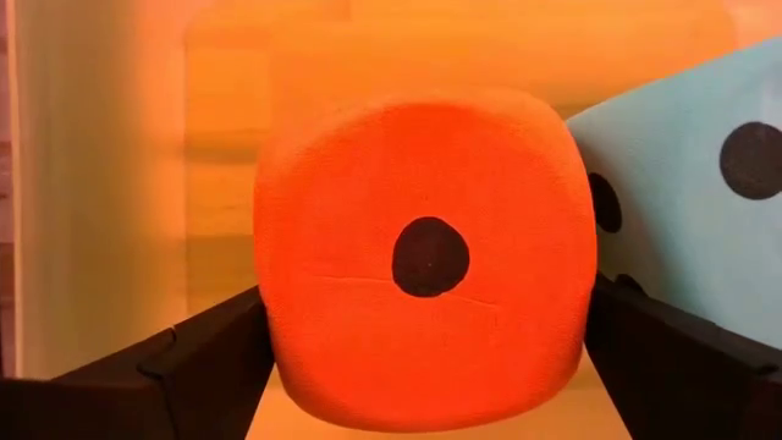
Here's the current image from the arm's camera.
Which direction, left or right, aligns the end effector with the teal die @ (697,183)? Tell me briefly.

The lateral correction needed for the teal die @ (697,183) is to the right.

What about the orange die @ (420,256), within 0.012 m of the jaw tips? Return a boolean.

False

